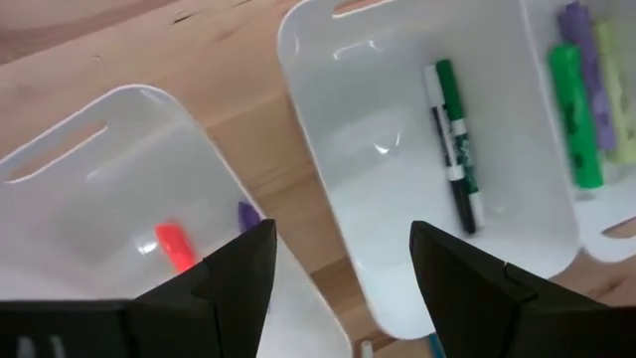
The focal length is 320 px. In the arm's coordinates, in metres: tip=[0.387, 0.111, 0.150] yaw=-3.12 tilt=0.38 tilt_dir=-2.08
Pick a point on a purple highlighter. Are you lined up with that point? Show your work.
Purple highlighter: pixel (574, 19)
Spot straight below the gripper: (297, 202)
Error right in the image: about 0.213 m
Error up in the image: about 0.141 m
Image right, in the arm's axes = (cos(yaw), sin(yaw)) = (cos(-3.12), sin(-3.12)) = (-1.000, -0.022)
Image up, in the arm's axes = (-sin(yaw), cos(yaw)) = (0.022, -1.000)
Move = error right * image right + error up * image up = 0.213 * (-1.000, -0.022) + 0.141 * (0.022, -1.000) = (-0.210, -0.146) m
New position = tip + move = (0.387, 0.111) + (-0.210, -0.146) = (0.177, -0.035) m
Length of the move = sqrt((-0.210)^2 + (-0.146)^2) = 0.256 m
Lined up (within 0.02 m)? 0.256 >= 0.02, so no
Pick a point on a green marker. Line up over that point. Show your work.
Green marker: pixel (444, 65)
Spot straight below the gripper: (297, 202)
Error right in the image: about 0.109 m
Error up in the image: about 0.104 m
Image right, in the arm's axes = (cos(yaw), sin(yaw)) = (cos(-3.12), sin(-3.12)) = (-1.000, -0.022)
Image up, in the arm's axes = (-sin(yaw), cos(yaw)) = (0.022, -1.000)
Move = error right * image right + error up * image up = 0.109 * (-1.000, -0.022) + 0.104 * (0.022, -1.000) = (-0.107, -0.106) m
New position = tip + move = (0.387, 0.111) + (-0.107, -0.106) = (0.280, 0.005) m
Length of the move = sqrt((-0.107)^2 + (-0.106)^2) = 0.151 m
Lined up to begin with (within 0.02 m)? 0.151 >= 0.02, so no
